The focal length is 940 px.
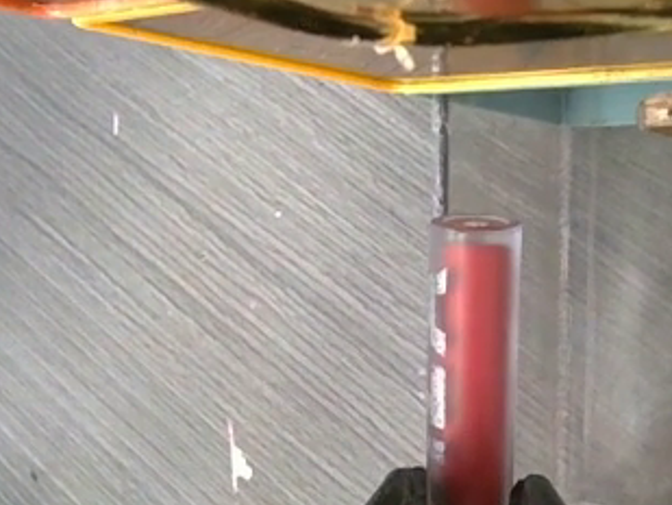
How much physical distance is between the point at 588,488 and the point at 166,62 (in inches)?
7.46

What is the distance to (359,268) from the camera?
278 millimetres

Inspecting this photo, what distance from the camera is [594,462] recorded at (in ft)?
0.767

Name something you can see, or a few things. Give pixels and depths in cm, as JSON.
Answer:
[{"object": "red pencil", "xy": [473, 355], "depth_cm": 11.8}]

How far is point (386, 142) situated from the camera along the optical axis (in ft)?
0.888

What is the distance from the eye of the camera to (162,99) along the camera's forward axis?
323 mm

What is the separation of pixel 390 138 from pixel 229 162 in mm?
60

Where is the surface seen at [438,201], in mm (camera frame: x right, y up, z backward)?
(28, 14, -259)

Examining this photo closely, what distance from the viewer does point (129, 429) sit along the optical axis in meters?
0.340

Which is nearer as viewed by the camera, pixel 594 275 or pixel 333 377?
pixel 594 275

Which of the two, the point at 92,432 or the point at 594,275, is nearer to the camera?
the point at 594,275

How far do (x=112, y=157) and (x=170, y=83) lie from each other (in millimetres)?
36

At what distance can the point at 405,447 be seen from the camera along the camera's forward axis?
0.887 ft

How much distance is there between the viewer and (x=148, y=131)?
12.88 inches

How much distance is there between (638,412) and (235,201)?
14.3 cm

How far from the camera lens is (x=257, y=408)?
304mm

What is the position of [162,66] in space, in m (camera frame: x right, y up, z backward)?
(-0.054, 0.058, -0.322)
